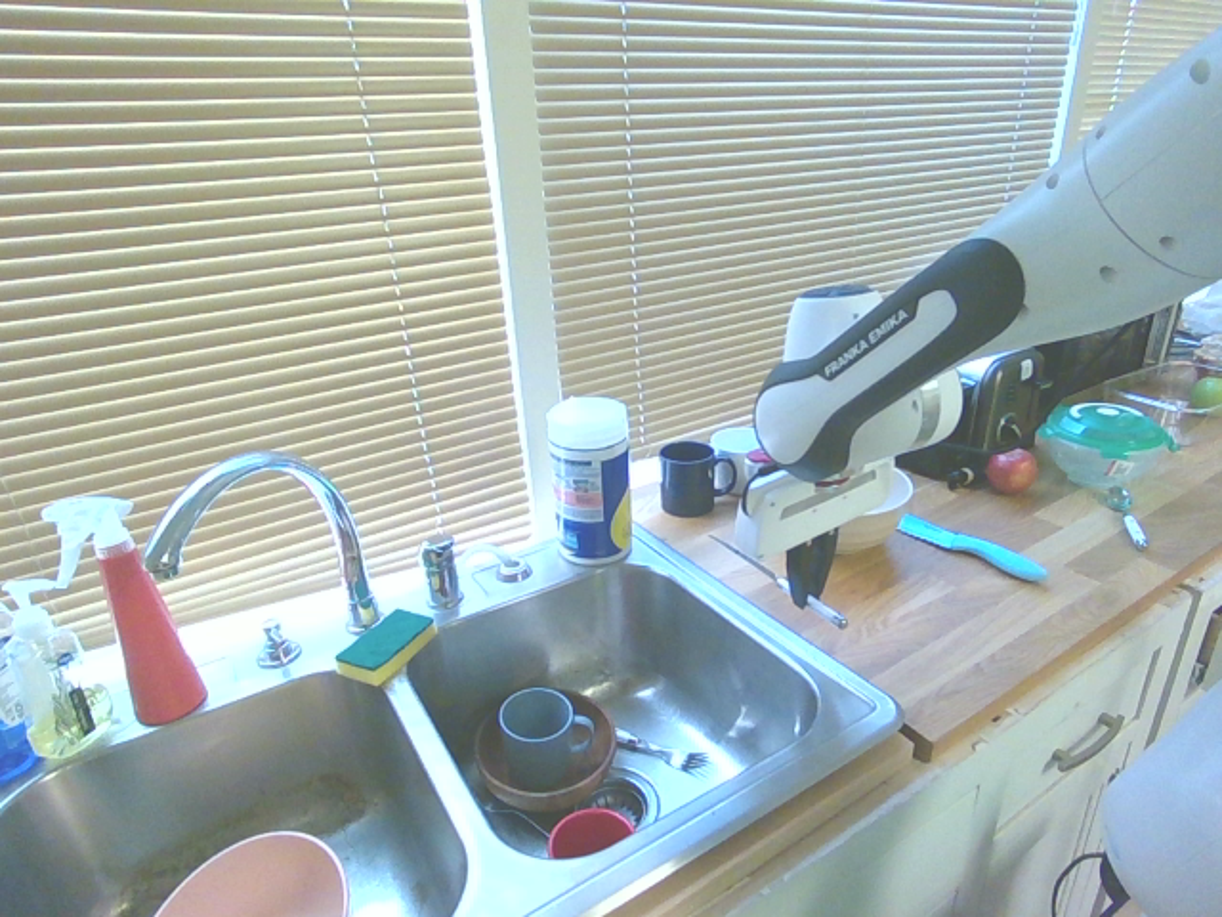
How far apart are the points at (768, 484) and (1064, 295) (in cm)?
34.0
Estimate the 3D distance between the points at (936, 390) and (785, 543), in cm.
22.1
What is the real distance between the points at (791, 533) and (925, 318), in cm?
32.3
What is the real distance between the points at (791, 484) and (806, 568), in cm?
12.2
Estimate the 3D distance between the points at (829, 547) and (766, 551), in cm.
11.0
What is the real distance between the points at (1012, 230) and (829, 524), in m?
0.400
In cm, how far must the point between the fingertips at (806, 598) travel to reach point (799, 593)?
2.0
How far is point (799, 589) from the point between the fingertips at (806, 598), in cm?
2.5
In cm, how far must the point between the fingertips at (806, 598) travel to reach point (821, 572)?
4.1
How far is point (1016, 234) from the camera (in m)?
0.448
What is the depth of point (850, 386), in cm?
54.5
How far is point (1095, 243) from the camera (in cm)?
41.8
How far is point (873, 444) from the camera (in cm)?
60.5
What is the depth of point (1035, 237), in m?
0.440
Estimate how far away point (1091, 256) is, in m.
0.421
